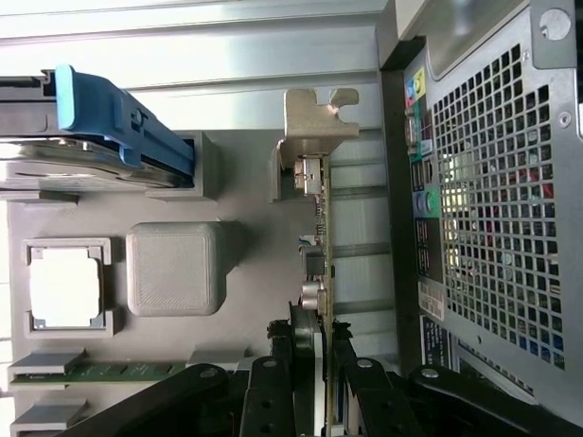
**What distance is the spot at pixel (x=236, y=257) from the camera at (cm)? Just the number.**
25.0

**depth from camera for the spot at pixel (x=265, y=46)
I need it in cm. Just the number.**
25.7

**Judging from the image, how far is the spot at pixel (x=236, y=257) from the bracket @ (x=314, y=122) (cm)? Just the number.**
14.7

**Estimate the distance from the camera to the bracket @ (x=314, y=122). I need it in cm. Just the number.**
12.2

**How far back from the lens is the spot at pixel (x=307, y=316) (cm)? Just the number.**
14.7

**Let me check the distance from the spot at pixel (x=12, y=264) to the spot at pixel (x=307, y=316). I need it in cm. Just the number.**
22.0

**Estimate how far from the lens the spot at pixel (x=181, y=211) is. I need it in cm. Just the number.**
25.1

